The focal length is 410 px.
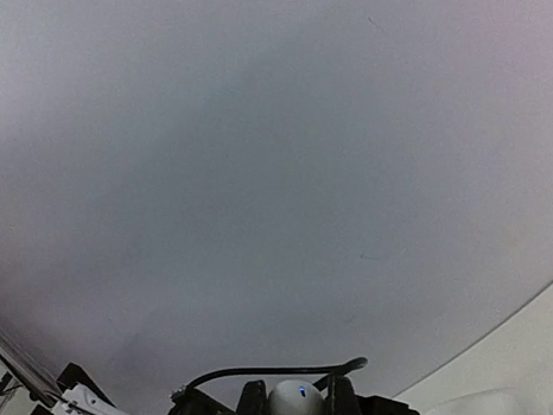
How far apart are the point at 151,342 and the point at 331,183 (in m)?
0.314

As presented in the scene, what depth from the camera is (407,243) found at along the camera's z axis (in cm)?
46.9

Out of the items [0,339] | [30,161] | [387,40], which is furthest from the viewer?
[0,339]

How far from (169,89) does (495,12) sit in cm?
37.8

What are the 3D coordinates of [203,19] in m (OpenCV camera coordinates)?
(-0.077, -0.192, 0.386)

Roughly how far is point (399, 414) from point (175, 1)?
0.413 meters

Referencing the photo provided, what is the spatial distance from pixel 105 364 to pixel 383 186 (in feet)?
1.474

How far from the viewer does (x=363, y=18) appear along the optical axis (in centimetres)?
38.9

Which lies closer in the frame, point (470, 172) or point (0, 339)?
point (470, 172)

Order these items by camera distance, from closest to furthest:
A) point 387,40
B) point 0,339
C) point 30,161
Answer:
point 387,40
point 30,161
point 0,339

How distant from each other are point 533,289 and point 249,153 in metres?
0.438

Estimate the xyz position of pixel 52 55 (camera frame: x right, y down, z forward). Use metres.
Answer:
(-0.253, -0.167, 0.390)

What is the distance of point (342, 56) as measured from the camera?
1.317 feet

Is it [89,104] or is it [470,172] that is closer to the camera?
[89,104]

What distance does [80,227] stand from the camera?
45.6 cm

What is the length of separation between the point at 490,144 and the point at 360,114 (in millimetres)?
166

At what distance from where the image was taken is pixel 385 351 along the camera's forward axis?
20.39 inches

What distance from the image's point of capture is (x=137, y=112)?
41.5cm

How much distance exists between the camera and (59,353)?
0.521m

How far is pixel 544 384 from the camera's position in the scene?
0.388 meters

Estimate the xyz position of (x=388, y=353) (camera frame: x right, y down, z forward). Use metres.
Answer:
(0.151, 0.201, 0.520)

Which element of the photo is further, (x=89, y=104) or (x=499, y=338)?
(x=499, y=338)

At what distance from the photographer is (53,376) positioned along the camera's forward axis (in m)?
0.532
